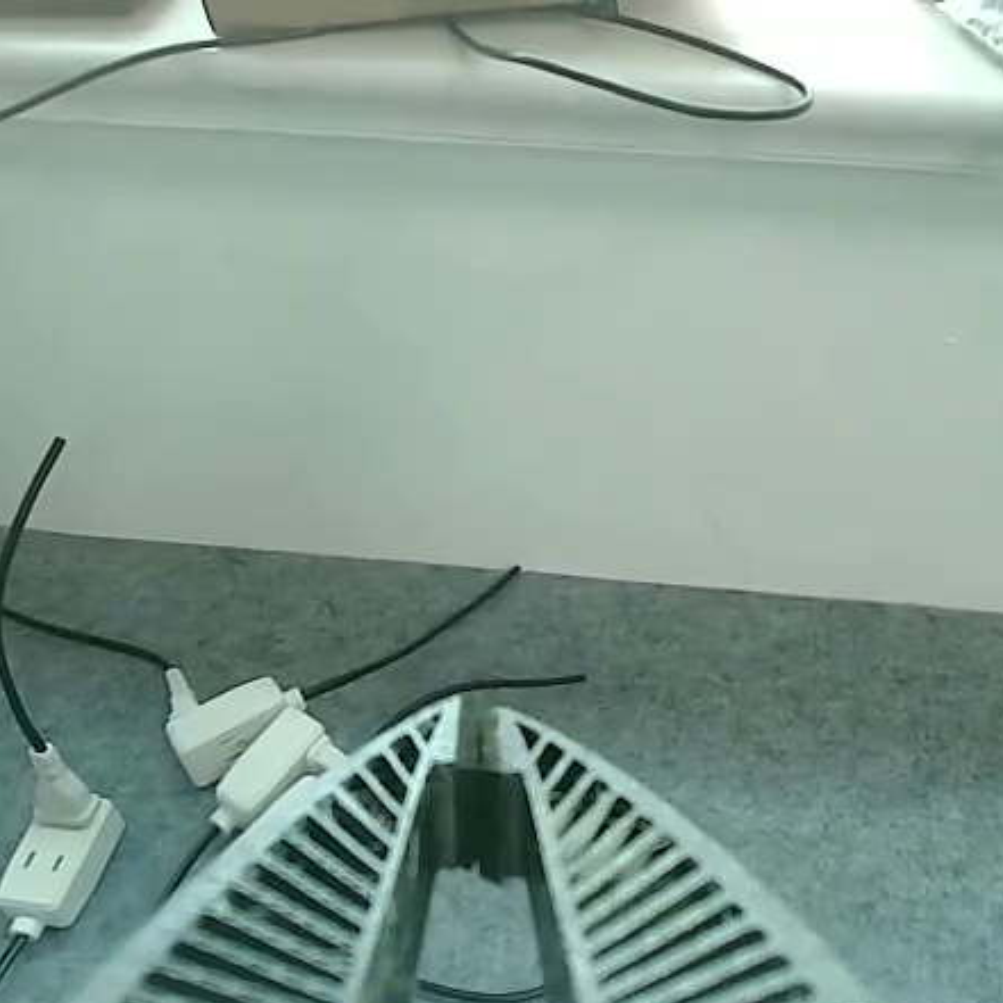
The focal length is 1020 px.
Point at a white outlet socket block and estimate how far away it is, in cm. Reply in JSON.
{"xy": [55, 865], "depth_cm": 40.4}
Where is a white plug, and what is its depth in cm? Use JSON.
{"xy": [294, 749], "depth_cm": 42.7}
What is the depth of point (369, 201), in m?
0.393
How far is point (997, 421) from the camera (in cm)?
42.8
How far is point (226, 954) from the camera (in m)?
0.086
